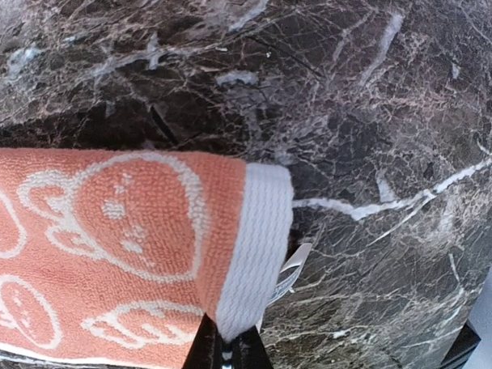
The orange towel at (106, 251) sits 2.0 inches from the gripper's fingertips.
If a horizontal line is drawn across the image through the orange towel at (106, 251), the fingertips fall below it.
